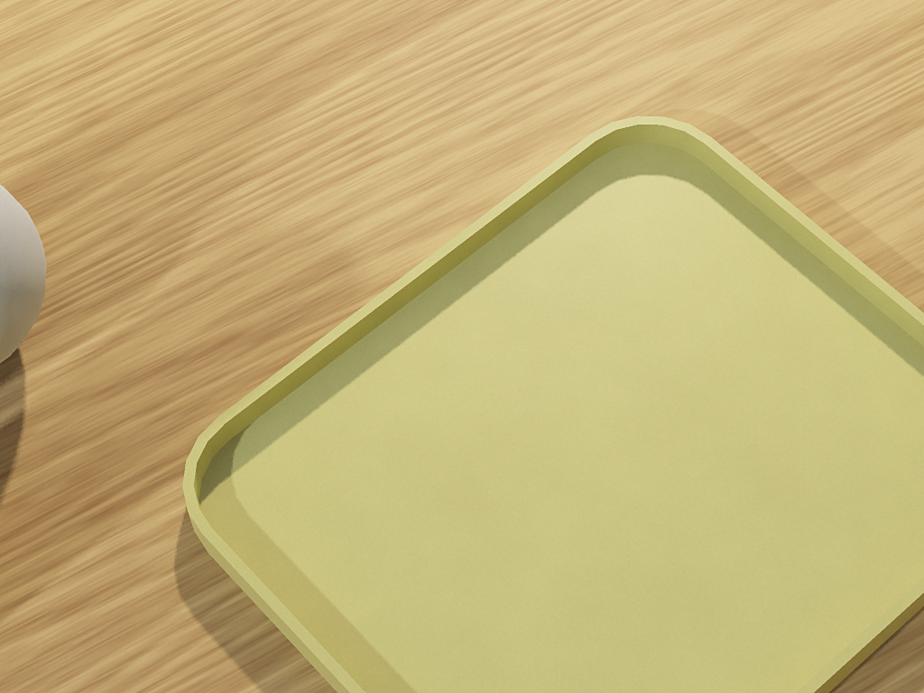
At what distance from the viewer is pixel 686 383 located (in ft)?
2.31

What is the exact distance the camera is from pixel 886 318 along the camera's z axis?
28.02 inches

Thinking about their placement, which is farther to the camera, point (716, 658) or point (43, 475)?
point (43, 475)

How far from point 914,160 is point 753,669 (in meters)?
0.20

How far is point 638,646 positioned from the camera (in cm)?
65.7

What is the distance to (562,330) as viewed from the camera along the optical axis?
0.71m

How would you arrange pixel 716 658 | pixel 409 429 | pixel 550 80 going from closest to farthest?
1. pixel 716 658
2. pixel 409 429
3. pixel 550 80

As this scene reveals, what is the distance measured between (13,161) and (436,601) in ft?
0.74

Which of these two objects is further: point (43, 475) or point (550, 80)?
point (550, 80)

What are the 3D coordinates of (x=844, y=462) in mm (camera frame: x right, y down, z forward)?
(119, 36, 686)

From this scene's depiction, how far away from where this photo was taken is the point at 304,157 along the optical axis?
75.9cm

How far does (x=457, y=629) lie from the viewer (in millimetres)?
662

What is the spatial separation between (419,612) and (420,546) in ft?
0.07

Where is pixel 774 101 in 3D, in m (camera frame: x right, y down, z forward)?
(0.108, -0.085, 0.763)

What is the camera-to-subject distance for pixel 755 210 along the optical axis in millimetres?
736

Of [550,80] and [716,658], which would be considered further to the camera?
[550,80]

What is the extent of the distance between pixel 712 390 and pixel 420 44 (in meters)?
0.17

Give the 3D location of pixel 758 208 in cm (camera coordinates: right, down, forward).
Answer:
(9.9, -4.6, 73.6)

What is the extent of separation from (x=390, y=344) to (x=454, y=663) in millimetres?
114

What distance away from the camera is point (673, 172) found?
0.74 metres

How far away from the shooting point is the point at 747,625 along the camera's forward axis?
0.66 m

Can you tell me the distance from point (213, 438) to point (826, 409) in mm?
193

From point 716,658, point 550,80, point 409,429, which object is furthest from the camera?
point 550,80
